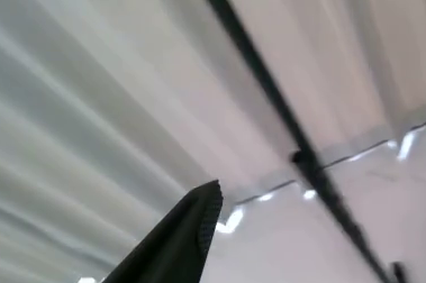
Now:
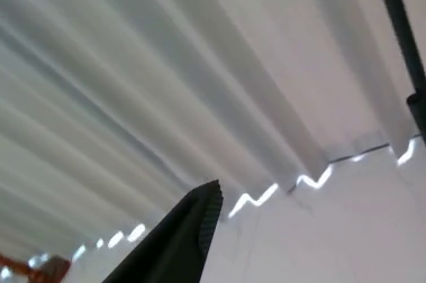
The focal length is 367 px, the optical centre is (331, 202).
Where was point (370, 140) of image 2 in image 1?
[275, 178]
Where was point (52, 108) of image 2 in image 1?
out of view
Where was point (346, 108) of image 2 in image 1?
[247, 148]
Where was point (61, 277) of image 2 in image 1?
out of view
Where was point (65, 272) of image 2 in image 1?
out of view
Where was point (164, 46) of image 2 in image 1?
[25, 102]
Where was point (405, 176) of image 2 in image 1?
[314, 211]
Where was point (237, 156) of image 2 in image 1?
[133, 211]
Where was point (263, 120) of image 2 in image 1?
[158, 170]
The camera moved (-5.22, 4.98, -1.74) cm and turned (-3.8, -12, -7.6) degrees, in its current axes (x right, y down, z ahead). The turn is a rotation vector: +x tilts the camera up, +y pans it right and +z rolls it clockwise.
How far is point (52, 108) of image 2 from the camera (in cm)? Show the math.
Same point in image 1: out of view, so can't triangulate
Depth ≈ 137.7 cm
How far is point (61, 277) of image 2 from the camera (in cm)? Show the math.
Same point in image 1: out of view, so can't triangulate
Depth ≈ 219.3 cm
